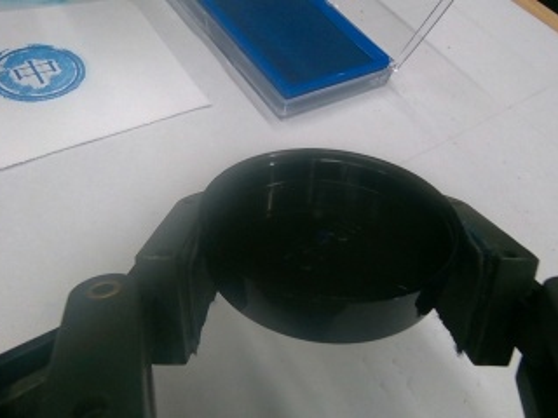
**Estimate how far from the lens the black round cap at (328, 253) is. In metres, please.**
Somewhere near 0.085 metres.

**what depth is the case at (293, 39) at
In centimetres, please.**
I'd say 22.9 centimetres.

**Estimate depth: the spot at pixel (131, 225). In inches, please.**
Somewhere near 6.2 inches.

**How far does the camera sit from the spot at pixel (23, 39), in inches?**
Close to 8.1 inches.

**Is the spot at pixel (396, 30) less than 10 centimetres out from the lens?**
no

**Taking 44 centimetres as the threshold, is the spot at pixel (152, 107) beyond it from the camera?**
no

